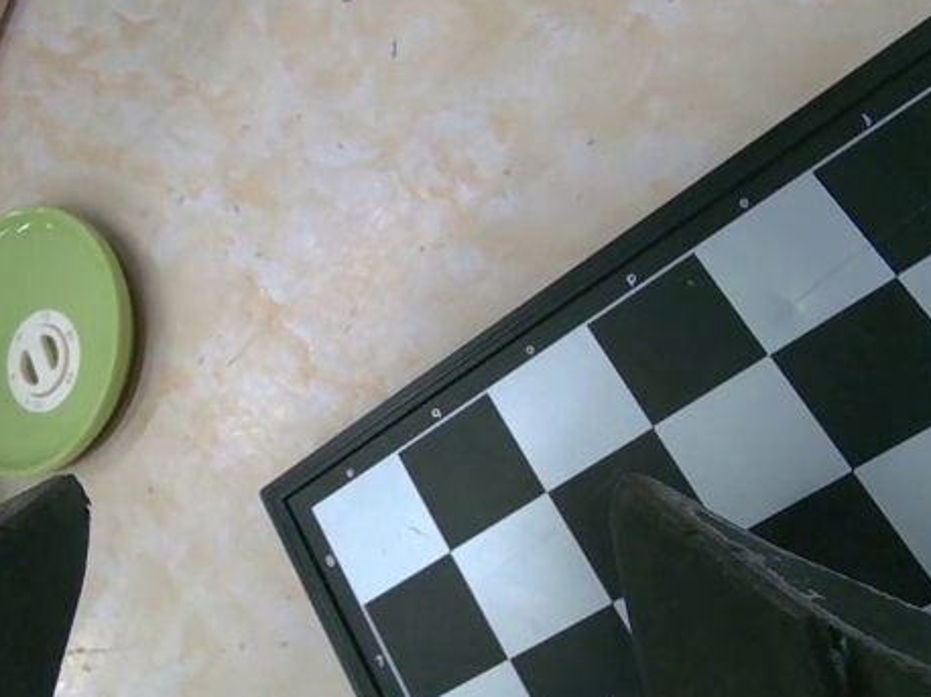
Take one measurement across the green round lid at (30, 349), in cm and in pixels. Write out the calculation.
Actual span ≈ 11.3 cm
Opposite edges: (0, 472), (64, 213)
Span in pixels = √((64 - 0)² + (472 - 213)²) = 267 px
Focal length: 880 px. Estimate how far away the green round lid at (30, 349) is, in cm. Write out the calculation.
Depth = focal length × actual span / span in pixels = 880 × 11.3 / 267 = 37.2 cm
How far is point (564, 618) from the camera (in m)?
0.251
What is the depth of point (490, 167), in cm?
29.7
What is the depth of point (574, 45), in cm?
28.7
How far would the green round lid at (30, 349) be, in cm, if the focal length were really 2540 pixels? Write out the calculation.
Depth = focal length × actual span / span in pixels = 2540 × 11.3 / 267 = 107.5 cm
